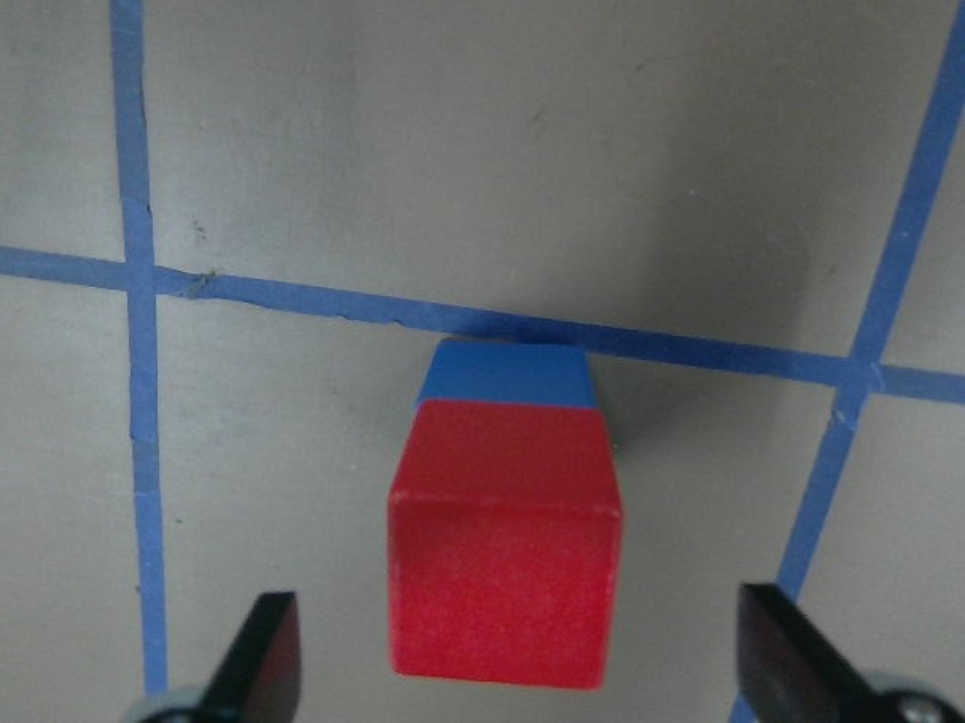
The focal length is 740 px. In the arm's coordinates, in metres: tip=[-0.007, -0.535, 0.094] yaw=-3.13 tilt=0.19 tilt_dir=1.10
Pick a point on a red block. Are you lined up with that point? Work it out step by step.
Red block: at (503, 499)
Going straight down, the gripper lands at: (513, 606)
Error right in the image ≈ -0.002 m
Error up in the image ≈ 0.026 m
Image right, in the arm's axes = (cos(yaw), sin(yaw)) = (cos(-3.13), sin(-3.13)) = (-1.000, -0.012)
Image up, in the arm's axes = (-sin(yaw), cos(yaw)) = (0.012, -1.000)
Move = error right × image right + error up × image up = -0.002 × (-1.000, -0.012) + 0.026 × (0.012, -1.000) = (0.002, -0.026) m
Goal = tip + move = (-0.007, -0.535) + (0.002, -0.026) = (-0.005, -0.561) m
Distance to move = √(0.002² + (-0.026)²) = 0.026 m
Lined up (within 0.02 m)? 0.026 ≥ 0.02, so no
